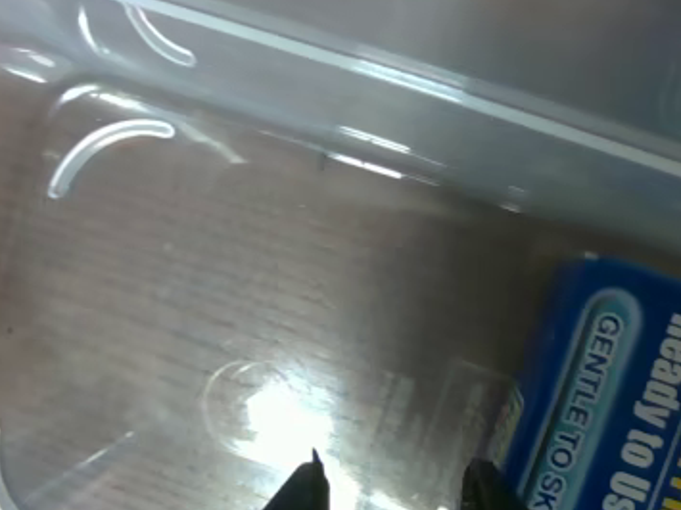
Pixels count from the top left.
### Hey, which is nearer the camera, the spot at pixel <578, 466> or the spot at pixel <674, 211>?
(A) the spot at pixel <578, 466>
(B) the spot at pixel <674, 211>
(A)

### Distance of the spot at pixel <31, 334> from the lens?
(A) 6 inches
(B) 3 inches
(A)

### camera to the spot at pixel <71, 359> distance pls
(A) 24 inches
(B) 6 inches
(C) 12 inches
(B)

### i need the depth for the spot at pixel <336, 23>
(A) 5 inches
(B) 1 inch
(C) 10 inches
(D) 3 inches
(A)

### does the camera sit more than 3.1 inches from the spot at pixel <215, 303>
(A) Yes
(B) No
(A)

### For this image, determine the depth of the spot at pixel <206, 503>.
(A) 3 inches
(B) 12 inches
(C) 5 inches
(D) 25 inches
(C)

